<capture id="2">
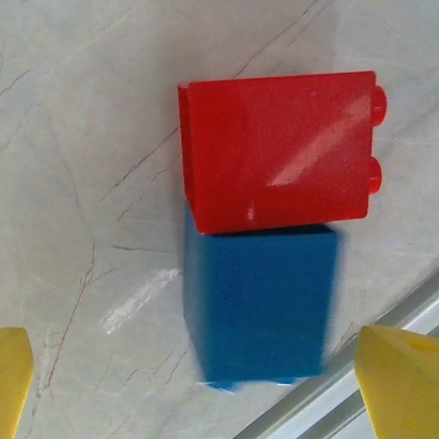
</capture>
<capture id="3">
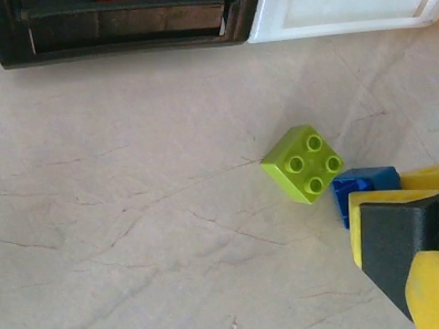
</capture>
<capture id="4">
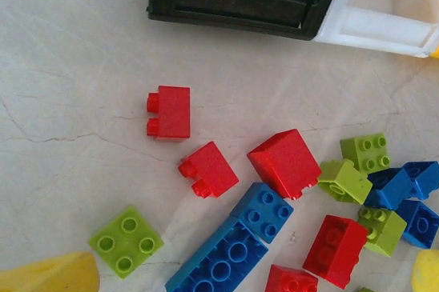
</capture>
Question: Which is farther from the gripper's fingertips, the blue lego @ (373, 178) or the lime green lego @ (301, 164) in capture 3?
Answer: the blue lego

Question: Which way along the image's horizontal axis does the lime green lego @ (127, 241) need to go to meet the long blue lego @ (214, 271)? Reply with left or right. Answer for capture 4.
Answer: right

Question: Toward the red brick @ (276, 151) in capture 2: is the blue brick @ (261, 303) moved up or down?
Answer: up

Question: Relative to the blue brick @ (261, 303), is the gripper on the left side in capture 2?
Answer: yes

